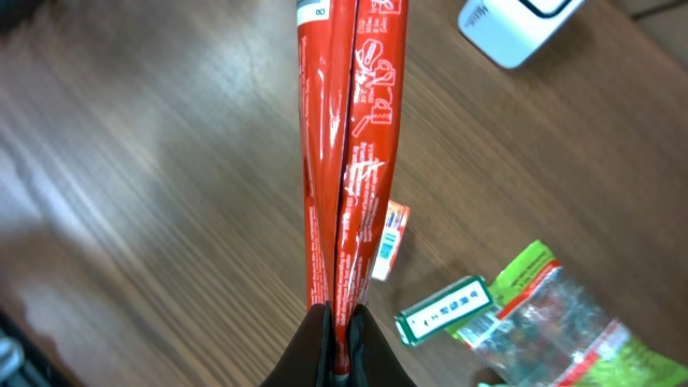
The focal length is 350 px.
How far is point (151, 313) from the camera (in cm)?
36.4
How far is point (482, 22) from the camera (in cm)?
37.9
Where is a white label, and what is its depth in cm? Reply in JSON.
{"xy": [469, 299], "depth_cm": 35.1}
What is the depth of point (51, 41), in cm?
39.7
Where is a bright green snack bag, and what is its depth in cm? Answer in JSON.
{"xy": [548, 339], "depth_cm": 33.0}
